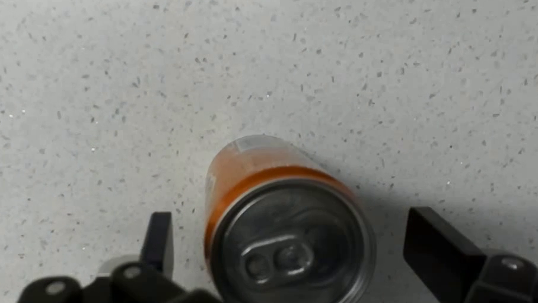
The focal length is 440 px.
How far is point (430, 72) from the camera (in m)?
0.230
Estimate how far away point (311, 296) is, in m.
0.146
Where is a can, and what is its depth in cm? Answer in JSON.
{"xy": [289, 239], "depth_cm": 14.0}
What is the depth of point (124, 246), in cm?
24.9
